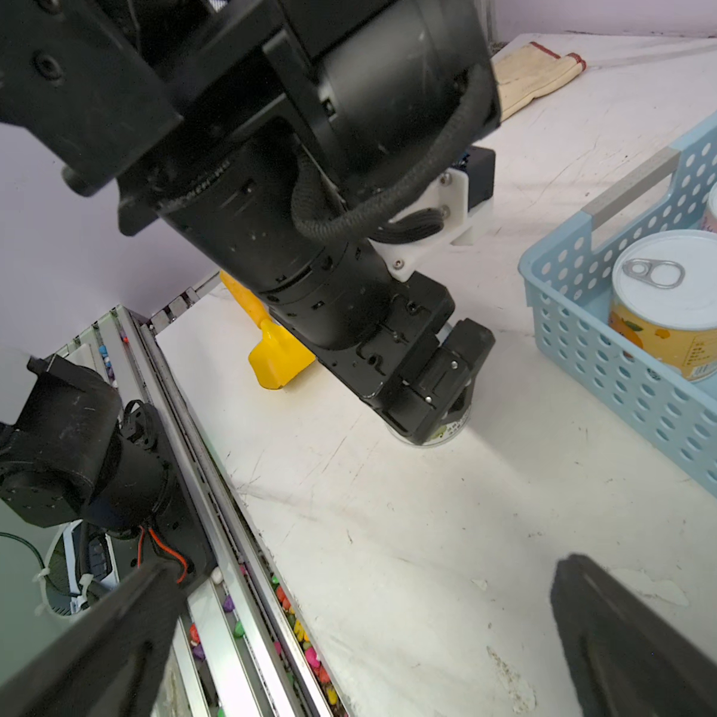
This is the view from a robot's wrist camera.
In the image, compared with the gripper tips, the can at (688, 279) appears higher.
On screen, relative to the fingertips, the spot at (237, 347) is higher.
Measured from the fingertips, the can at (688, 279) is 10.5 inches away.
